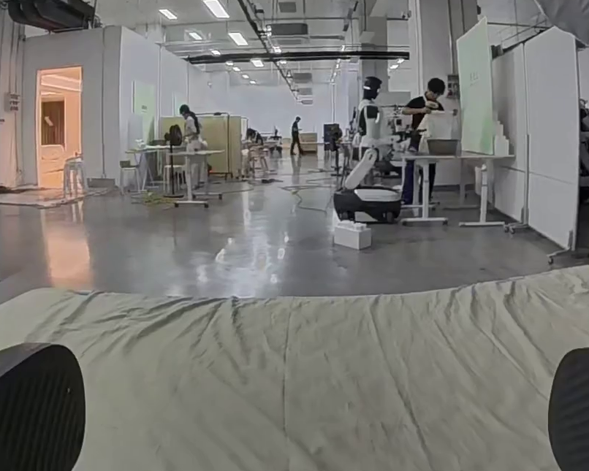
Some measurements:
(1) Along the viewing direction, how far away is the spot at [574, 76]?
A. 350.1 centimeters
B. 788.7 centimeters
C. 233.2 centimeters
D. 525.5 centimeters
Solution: C
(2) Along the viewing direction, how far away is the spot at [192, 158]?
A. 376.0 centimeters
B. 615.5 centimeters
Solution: B
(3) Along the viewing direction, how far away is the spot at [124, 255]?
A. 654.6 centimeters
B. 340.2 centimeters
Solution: B
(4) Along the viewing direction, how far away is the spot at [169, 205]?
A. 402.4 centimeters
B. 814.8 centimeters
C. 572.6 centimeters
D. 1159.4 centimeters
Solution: C
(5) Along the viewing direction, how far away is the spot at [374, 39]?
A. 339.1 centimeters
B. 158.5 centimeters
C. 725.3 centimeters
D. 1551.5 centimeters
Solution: C
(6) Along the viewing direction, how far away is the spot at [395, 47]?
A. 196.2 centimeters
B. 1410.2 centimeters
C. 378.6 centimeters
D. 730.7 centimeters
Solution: D
